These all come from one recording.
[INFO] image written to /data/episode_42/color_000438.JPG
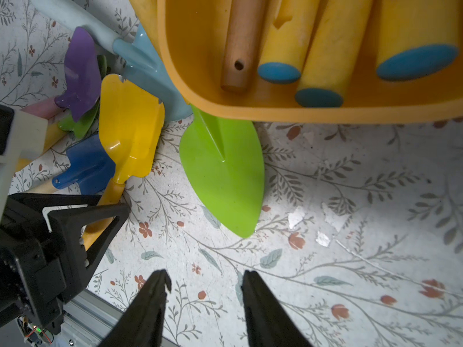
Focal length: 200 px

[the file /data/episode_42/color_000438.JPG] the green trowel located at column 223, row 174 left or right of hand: Right
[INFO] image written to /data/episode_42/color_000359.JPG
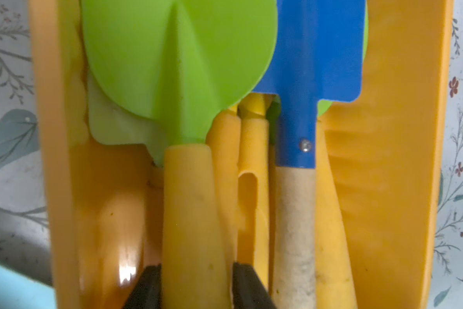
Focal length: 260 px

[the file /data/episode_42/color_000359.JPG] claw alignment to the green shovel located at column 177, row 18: Left: 0.6 cm; up: 7.9 cm
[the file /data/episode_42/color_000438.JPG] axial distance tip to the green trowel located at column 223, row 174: 8.9 cm
